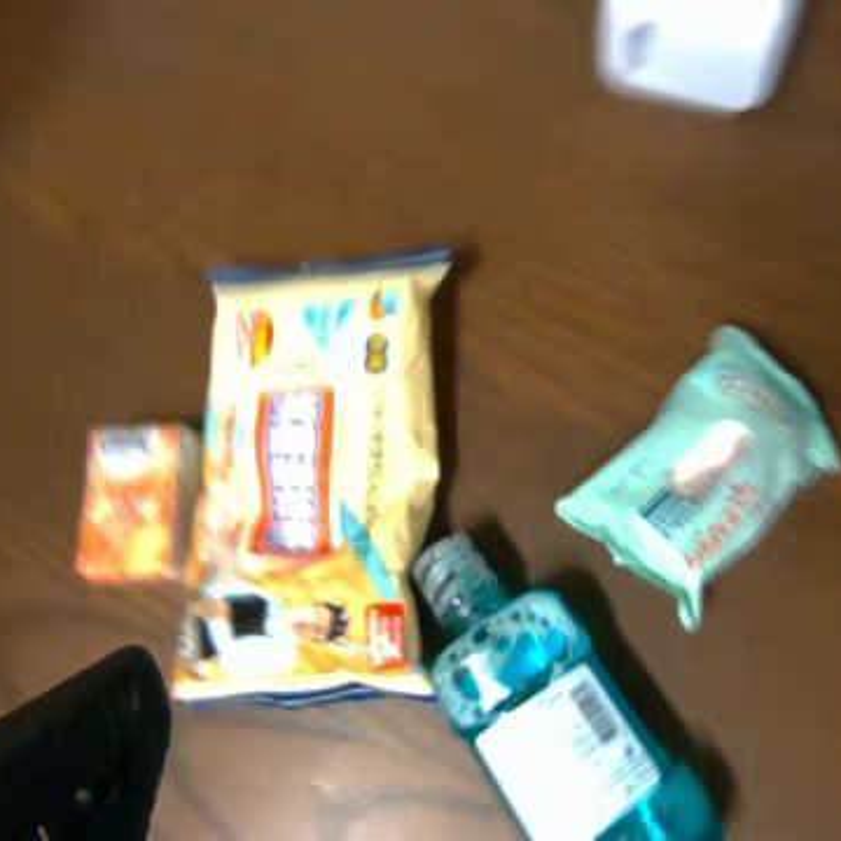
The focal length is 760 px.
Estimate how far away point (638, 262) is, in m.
0.392
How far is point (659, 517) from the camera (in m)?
0.329
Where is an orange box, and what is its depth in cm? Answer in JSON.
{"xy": [143, 475], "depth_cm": 36.5}
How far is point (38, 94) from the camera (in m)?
0.460
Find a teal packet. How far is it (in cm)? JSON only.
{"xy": [683, 503], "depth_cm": 33.0}
